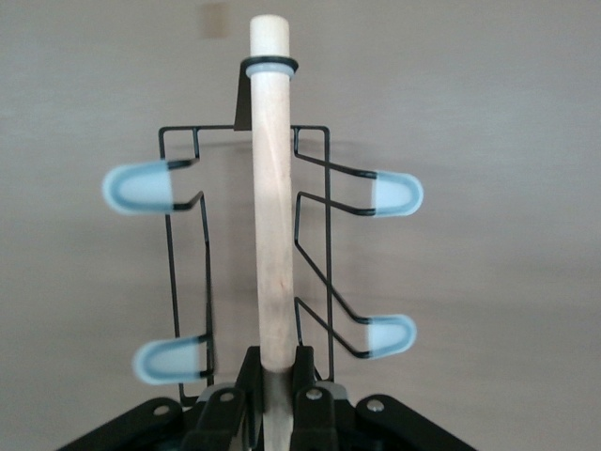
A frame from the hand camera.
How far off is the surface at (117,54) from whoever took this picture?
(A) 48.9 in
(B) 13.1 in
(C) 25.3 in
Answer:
(B) 13.1 in
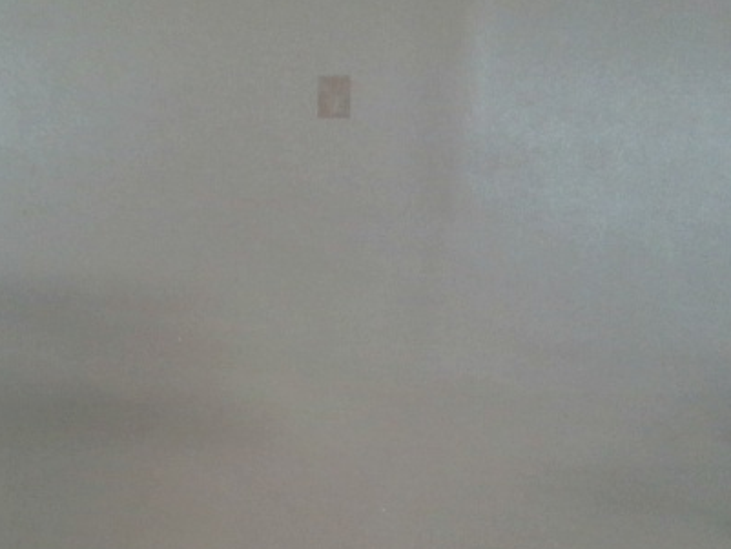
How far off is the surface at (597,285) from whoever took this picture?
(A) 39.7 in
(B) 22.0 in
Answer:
(B) 22.0 in
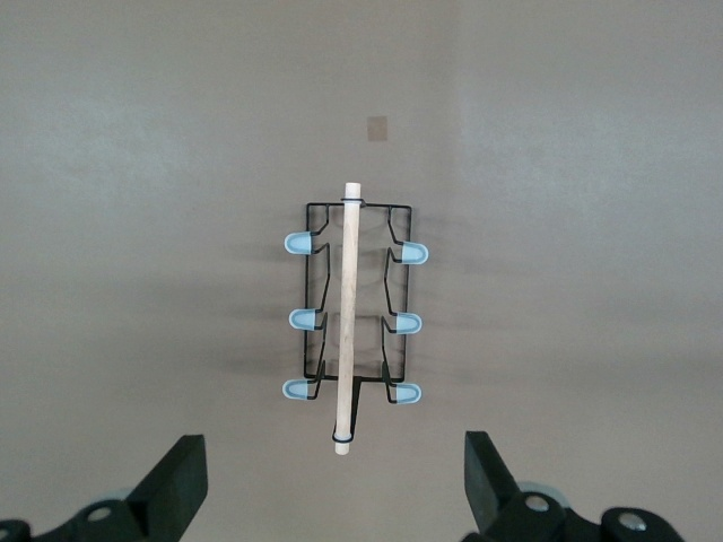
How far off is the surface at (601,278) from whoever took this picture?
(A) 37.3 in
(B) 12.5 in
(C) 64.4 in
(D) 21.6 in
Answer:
(D) 21.6 in
